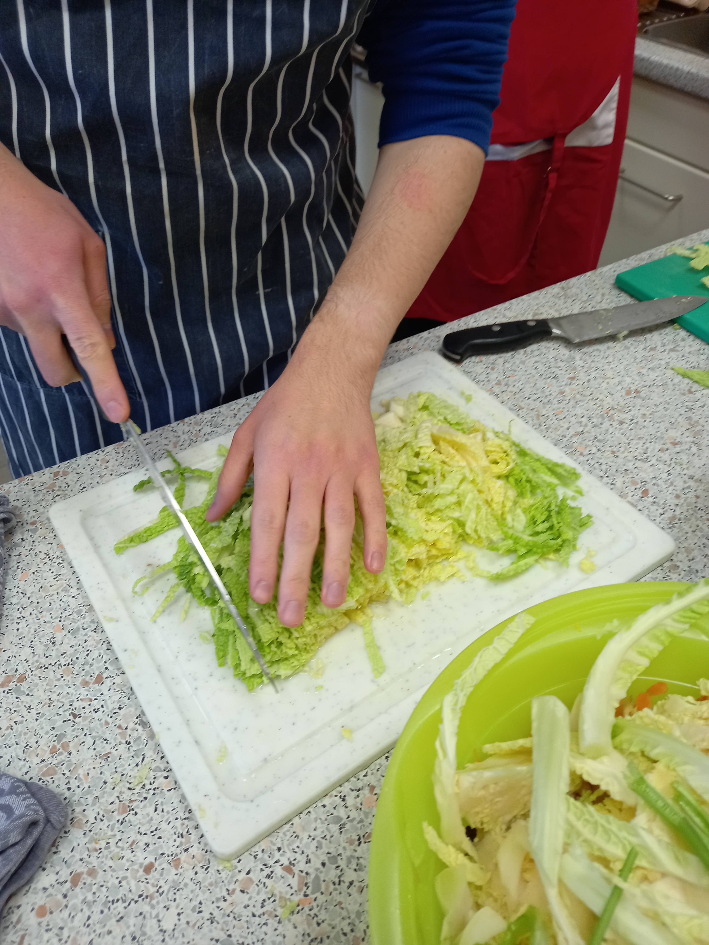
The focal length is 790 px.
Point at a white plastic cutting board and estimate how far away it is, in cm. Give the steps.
Position in the image: (310, 712)
Endpoints: (145, 702), (641, 518)
Apparent size = √((641 - 145)² + (702 - 518)²) = 529 px
Physical size ≈ 31.4 cm
Depth = focal length × physical size / apparent size = 790 × 31.4 / 529 = 46.9 cm
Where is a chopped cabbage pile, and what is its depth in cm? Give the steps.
Position in the image: (422, 526)
Endpoints: (157, 612), (573, 469)
Apparent size = √((573 - 157)² + (612 - 469)²) = 440 px
Physical size ≈ 29.5 cm
Depth = focal length × physical size / apparent size = 790 × 29.5 / 440 = 53.0 cm
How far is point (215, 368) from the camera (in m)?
0.644
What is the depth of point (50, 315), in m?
0.453
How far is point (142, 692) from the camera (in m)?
0.455
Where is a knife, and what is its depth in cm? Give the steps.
Position in the image: (195, 543)
Endpoints: (125, 422), (276, 690)
Apparent size = √((276 - 125)² + (690 - 422)²) = 308 px
Physical size ≈ 19.4 cm
Depth = focal length × physical size / apparent size = 790 × 19.4 / 308 = 49.8 cm
